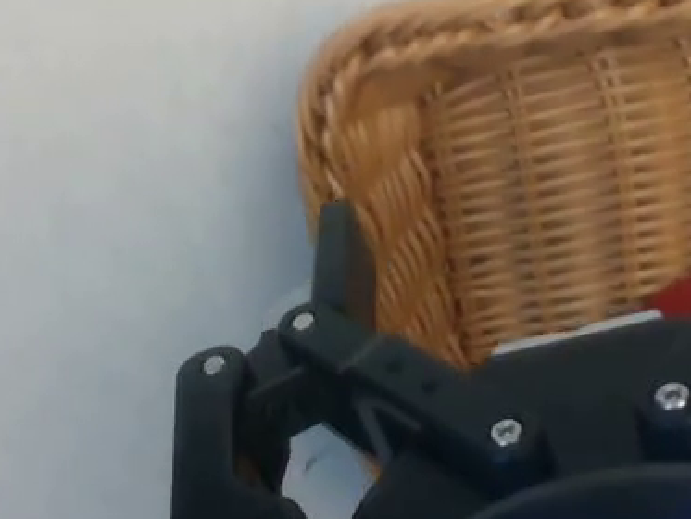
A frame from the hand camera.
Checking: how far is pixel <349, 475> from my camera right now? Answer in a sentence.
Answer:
Pixel <349, 475> sits 16.8 inches from the camera.
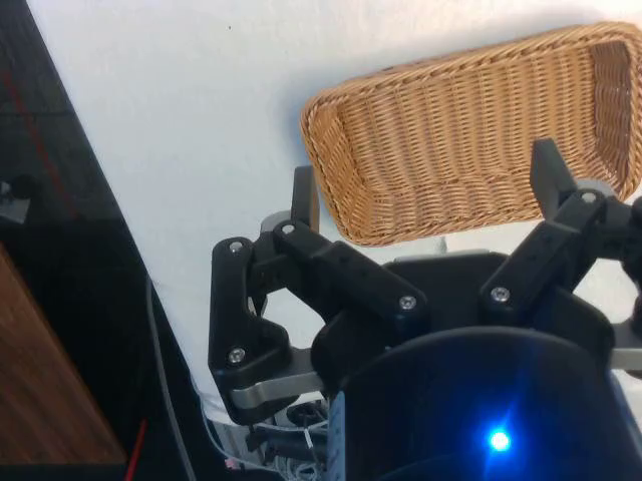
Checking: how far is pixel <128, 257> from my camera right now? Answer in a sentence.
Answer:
Pixel <128, 257> sits 69.8 inches from the camera.
